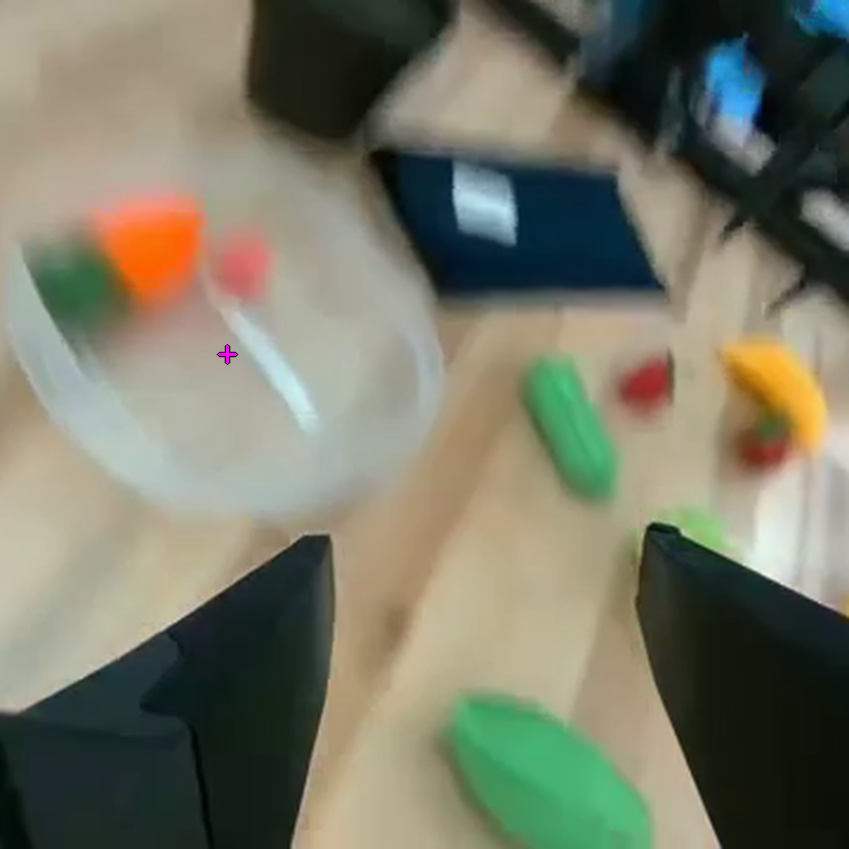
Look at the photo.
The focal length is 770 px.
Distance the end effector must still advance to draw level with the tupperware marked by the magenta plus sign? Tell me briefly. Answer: Still 10.3 in.
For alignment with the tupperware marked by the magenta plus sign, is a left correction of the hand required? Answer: Yes.
